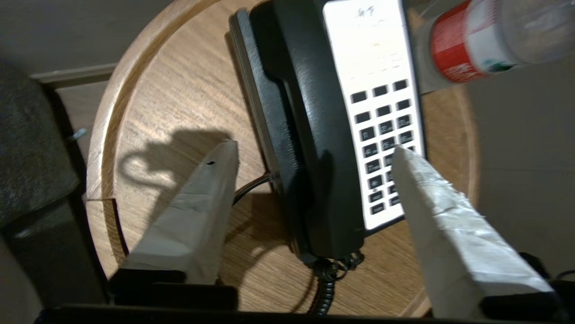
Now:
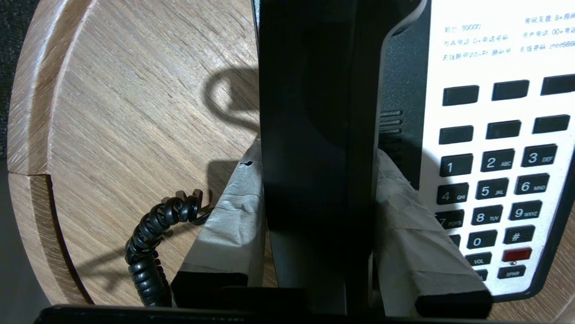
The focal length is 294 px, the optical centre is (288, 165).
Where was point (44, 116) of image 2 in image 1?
[111, 154]
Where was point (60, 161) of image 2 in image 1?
[123, 186]
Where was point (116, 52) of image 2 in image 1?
[159, 104]
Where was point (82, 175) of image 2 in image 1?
[139, 194]
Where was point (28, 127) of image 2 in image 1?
[101, 164]
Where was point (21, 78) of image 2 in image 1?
[97, 129]
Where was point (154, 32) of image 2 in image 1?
[183, 87]
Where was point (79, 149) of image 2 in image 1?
[136, 174]
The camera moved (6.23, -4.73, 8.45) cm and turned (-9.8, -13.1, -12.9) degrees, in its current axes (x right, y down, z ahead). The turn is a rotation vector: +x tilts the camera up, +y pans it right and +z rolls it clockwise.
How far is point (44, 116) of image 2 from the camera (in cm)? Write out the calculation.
Match in image 1: (111, 154)
Lens distortion: small
Without the rotation = (111, 154) rotated by (9.8, 13.1, 12.9) degrees = (200, 77)
Shift in x = 200 - 44 = 156 px
Pixels from centre = 200 - 288 = -88 px
Depth = (focal length * move right - pixels from centre * move ahead) / shift = (294 * 6.23 - (-88) * 8.45) / 156 = (1831.62 - (-743.6)) / 156 = 2575.22 / 156 = 16.5 cm
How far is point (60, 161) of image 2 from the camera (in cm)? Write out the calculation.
Match in image 1: (123, 186)
Lens distortion: small
Without the rotation = (123, 186) rotated by (9.8, 13.1, 12.9) degrees = (206, 109)
Shift in x = 206 - 60 = 146 px
Pixels from centre = 206 - 288 = -82 px
Depth = (focal length * move right - pixels from centre * move ahead) / shift = (294 * 6.23 - (-82) * 8.45) / 146 = (1831.62 - (-692.9)) / 146 = 2524.52 / 146 = 17.3 cm
